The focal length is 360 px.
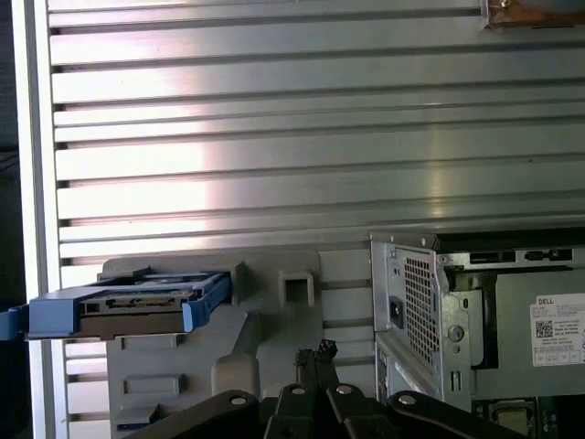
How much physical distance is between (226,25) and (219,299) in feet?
0.915

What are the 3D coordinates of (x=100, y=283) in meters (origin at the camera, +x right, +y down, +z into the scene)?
(-0.158, 0.049, 0.294)

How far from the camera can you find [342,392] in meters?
0.112

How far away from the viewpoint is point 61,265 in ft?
1.212

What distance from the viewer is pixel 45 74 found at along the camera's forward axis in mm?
368

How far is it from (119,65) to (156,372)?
1.033ft

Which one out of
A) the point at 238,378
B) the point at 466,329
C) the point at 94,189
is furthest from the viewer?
the point at 94,189

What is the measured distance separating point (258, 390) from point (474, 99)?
35.1 cm

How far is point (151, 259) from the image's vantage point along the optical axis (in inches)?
14.34

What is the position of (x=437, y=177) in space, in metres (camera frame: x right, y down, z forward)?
(0.150, -0.048, 0.375)

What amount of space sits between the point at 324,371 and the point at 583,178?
1.289 feet

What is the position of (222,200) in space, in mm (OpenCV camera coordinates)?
(-72, -23, 371)

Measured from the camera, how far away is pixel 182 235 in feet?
1.213

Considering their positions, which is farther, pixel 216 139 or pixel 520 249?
pixel 216 139

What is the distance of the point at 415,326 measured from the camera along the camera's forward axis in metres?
0.285

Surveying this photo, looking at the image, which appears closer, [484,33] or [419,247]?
[419,247]

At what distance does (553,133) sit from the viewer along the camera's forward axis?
378 millimetres

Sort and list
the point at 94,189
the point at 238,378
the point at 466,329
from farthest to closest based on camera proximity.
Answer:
the point at 94,189
the point at 238,378
the point at 466,329

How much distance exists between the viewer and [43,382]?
36.4 centimetres

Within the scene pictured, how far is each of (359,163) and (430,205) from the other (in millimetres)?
86

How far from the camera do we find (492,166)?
0.376m

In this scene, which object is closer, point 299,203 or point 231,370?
point 231,370

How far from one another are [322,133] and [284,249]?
125mm
